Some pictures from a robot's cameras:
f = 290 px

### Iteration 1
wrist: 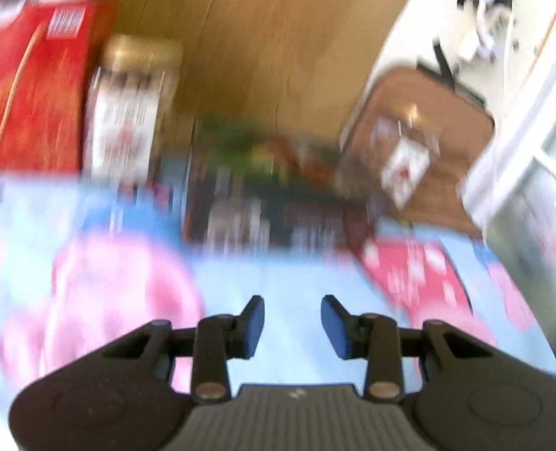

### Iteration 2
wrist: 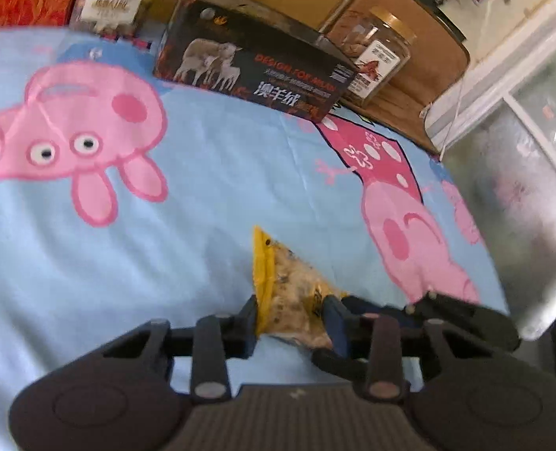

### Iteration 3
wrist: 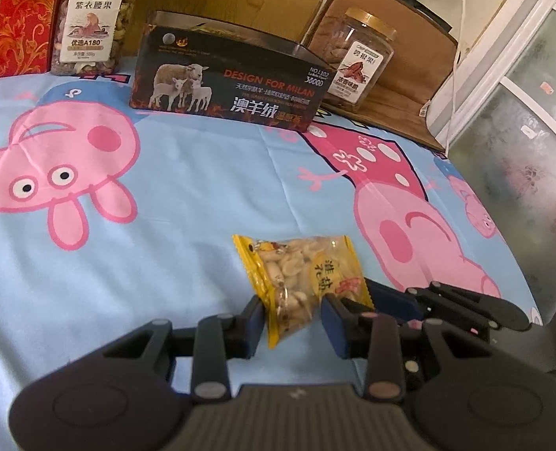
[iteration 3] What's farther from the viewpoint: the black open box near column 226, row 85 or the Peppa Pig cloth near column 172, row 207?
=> black open box
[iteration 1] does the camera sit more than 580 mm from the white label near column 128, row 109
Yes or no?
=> no
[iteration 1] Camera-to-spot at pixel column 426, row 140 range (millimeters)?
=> 384
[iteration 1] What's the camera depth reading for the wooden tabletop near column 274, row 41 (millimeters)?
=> 349
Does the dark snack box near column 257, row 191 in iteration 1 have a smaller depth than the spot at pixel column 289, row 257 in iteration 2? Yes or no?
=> no
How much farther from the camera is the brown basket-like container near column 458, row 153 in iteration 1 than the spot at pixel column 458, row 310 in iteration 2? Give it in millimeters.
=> 370
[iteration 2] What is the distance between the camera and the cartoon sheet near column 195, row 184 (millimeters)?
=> 186
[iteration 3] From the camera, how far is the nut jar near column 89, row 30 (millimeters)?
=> 214
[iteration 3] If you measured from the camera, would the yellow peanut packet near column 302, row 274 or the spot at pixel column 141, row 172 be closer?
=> yellow peanut packet near column 302, row 274
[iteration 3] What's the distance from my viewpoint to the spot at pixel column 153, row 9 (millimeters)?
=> 324
